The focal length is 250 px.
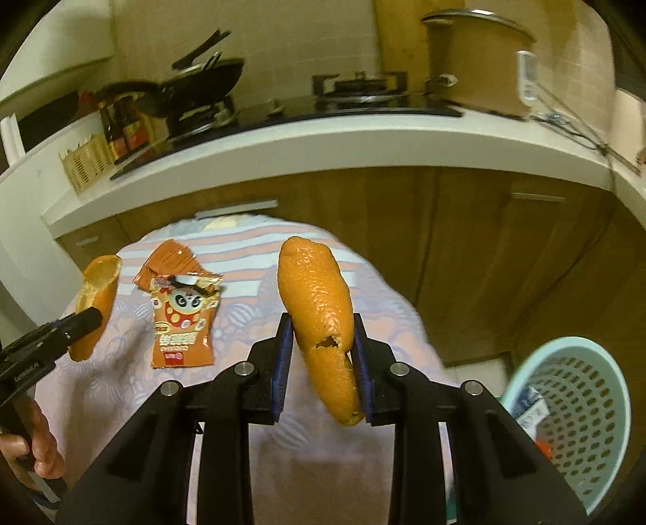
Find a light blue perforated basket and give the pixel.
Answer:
(582, 415)

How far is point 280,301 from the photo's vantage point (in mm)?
232

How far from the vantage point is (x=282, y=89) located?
0.686 m

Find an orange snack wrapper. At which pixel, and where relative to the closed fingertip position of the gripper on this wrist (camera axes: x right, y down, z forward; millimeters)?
(182, 319), offset (-150, 23, 100)

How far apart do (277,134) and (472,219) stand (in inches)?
12.64

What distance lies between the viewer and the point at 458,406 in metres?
0.061

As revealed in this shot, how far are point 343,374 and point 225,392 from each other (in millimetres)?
44

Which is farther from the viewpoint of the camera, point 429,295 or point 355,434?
point 429,295

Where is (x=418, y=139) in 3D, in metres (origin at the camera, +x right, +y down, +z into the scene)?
(0.117, -0.150, 0.261)

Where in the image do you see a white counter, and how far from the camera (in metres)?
(363, 141), 0.271 metres

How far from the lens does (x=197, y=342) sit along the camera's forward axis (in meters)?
0.205

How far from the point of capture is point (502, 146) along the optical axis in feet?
0.796

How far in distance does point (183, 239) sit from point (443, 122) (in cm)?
41.1

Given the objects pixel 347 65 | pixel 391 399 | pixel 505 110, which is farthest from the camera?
pixel 347 65

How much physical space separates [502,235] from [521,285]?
19.3cm

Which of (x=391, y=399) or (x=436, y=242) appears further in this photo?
(x=436, y=242)

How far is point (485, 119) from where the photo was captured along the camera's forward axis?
30.3 cm

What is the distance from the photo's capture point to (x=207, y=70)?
0.368 meters

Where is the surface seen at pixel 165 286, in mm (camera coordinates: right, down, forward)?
(-171, 26, 232)

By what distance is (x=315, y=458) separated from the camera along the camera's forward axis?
0.134m
